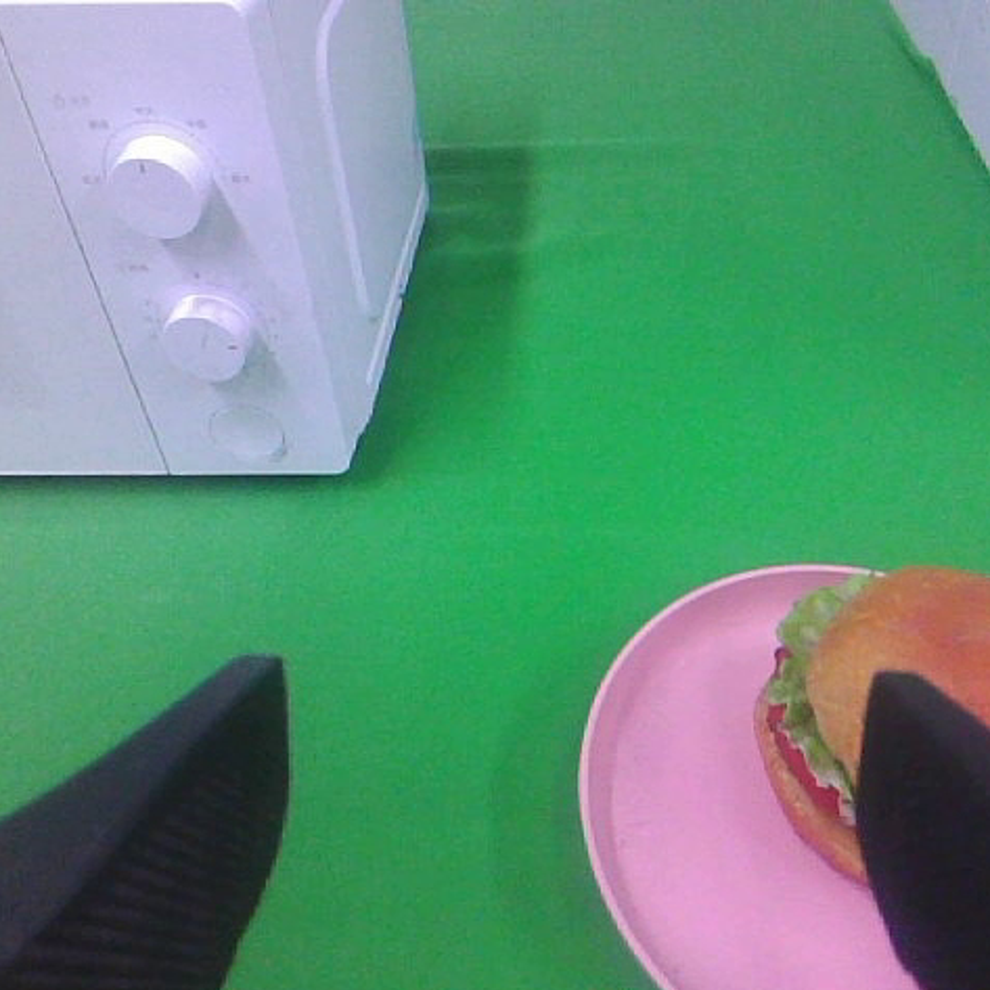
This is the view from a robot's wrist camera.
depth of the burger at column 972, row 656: 341 millimetres
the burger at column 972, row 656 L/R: right
